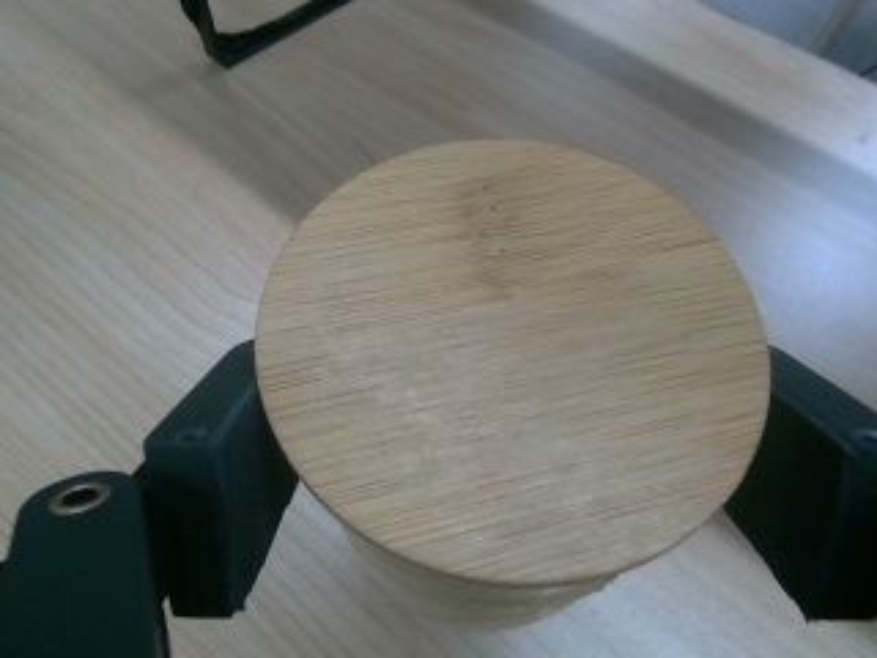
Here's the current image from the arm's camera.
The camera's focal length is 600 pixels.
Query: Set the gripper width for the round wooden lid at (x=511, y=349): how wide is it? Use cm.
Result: Around 6.5 cm, I'd say.
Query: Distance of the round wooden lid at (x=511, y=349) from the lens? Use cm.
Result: About 7.6 cm.
